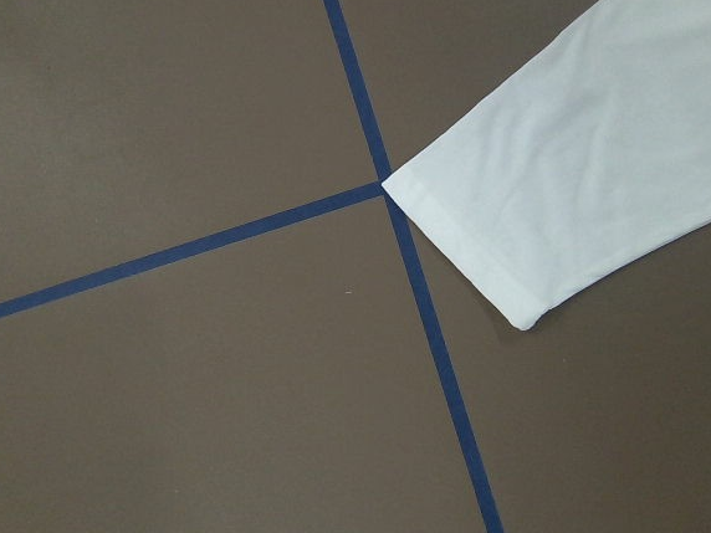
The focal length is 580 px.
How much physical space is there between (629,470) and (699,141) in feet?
0.677

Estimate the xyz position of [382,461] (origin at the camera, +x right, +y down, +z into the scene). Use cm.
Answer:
(1.7, 12.4, 37.0)

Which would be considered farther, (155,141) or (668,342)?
(155,141)

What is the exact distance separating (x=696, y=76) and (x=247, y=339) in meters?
0.331

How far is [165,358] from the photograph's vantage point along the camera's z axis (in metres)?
0.395

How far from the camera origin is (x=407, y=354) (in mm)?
372

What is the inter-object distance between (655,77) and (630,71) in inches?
0.61

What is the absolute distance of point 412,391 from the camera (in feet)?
1.213

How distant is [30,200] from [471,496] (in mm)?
363

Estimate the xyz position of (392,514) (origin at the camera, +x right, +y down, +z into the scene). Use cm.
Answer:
(2.3, 15.7, 36.7)

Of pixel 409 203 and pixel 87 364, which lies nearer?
pixel 409 203

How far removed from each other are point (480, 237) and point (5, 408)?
1.143 ft

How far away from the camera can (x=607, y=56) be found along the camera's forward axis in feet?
1.187

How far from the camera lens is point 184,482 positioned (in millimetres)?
388

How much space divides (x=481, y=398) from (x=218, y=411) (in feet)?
0.567

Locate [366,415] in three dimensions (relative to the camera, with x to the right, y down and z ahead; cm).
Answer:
(0.7, 9.6, 37.3)

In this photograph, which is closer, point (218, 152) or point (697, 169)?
point (697, 169)

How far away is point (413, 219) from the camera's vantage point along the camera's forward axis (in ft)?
1.224

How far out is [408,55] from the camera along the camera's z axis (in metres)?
0.381

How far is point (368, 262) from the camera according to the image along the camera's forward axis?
0.377 metres

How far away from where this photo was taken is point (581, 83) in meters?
0.363
